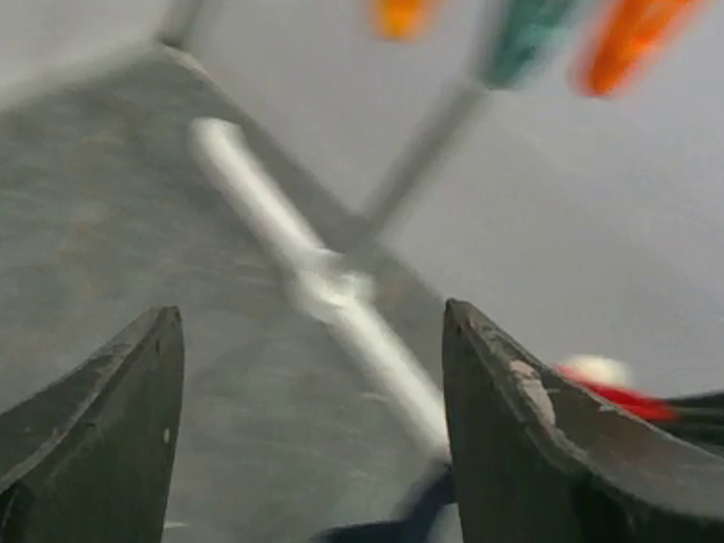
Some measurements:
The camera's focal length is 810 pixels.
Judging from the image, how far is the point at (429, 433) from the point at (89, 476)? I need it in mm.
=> 584
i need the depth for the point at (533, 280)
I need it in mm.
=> 761
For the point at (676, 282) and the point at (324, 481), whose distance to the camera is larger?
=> point at (676, 282)
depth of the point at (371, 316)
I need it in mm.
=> 687
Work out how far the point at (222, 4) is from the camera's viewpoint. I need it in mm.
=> 788
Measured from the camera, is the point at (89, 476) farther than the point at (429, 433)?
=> no
